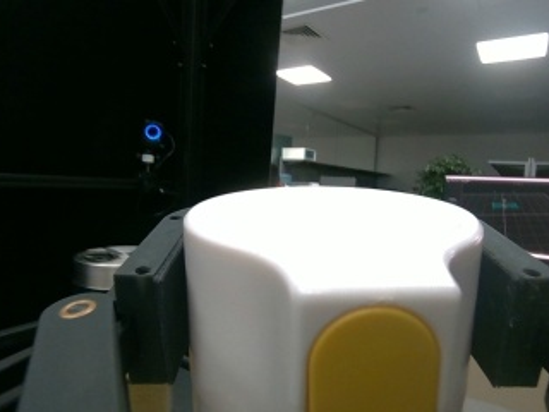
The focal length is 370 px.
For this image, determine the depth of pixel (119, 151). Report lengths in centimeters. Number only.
124.2
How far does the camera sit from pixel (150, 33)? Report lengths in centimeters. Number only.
124.2
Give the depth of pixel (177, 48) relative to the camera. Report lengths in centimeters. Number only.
131.1
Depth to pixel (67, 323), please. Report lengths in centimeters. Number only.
6.9
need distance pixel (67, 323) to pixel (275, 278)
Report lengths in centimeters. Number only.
4.1
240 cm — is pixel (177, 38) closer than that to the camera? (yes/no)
Yes
